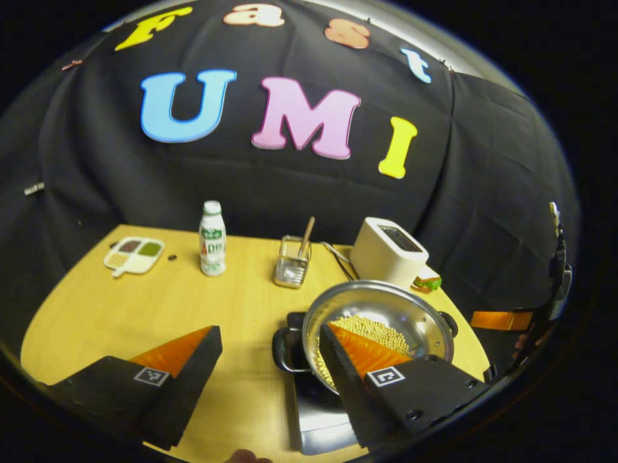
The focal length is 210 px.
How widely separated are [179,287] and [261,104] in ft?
2.155

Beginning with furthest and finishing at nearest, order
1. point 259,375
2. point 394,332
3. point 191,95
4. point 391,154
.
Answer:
point 391,154, point 191,95, point 394,332, point 259,375

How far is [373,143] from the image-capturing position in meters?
0.707

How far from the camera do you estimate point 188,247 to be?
1.791 feet

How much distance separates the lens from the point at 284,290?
1.573 ft

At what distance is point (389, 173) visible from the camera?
0.789m

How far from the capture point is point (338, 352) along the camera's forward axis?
4.25 inches

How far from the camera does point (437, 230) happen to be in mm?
1005

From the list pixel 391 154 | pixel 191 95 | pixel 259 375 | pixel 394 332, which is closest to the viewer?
pixel 259 375

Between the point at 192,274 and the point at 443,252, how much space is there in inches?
50.24

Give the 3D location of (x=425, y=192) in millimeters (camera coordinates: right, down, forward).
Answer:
(585, -214, 890)

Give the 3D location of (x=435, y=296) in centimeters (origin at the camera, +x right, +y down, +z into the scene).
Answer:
(42.8, 23.0, 55.4)

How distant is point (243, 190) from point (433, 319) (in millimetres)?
682

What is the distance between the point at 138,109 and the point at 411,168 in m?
1.100

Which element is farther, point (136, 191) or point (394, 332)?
point (136, 191)

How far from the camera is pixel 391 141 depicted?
71.9 cm

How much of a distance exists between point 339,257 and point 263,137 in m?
0.506

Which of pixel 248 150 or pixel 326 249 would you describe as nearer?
pixel 248 150

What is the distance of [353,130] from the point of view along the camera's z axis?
2.178 feet

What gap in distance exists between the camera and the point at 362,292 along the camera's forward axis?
36.4cm

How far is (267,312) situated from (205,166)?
1.760 ft

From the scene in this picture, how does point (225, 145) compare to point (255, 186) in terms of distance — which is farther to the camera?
point (255, 186)

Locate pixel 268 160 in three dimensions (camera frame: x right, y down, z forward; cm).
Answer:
(-12.5, -26.9, 63.6)
